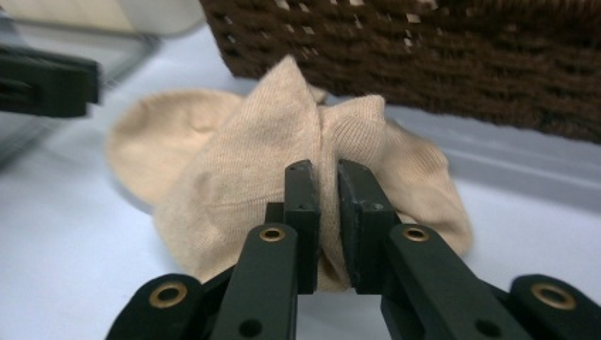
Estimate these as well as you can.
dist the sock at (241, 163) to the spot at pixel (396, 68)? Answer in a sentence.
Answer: The real-world distance between the sock at (241, 163) and the spot at pixel (396, 68) is approximately 3.9 inches.
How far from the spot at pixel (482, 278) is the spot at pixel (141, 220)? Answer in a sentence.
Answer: The spot at pixel (141, 220) and the spot at pixel (482, 278) are 5.8 inches apart.
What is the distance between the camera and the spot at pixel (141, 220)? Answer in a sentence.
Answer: The spot at pixel (141, 220) appears at a camera distance of 5.7 inches.
